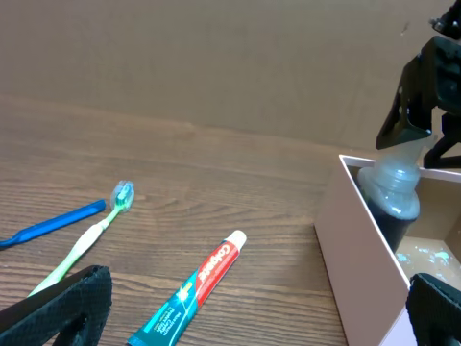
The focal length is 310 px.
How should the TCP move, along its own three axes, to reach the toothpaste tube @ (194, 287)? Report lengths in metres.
left 0.056 m, down 0.136 m and forward 0.129 m

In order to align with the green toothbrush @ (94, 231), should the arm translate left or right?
left

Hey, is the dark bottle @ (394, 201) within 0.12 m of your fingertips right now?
no

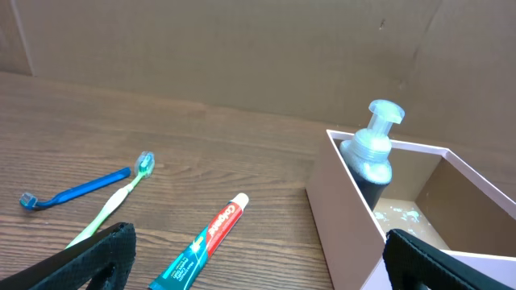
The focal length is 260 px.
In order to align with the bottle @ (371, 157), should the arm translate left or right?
right

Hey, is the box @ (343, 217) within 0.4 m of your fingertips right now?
yes

